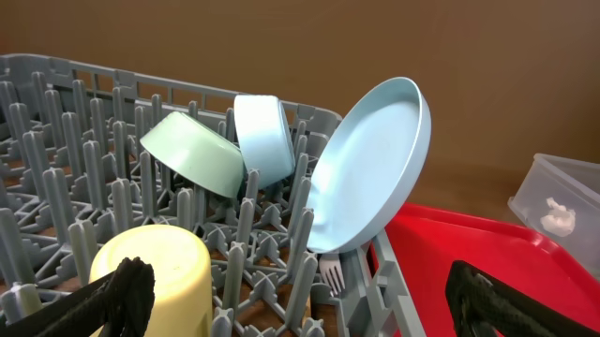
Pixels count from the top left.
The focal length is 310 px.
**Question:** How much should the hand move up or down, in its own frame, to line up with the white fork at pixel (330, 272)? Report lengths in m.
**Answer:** 0.143m down

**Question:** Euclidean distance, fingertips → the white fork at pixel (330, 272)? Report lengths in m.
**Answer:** approx. 0.206m

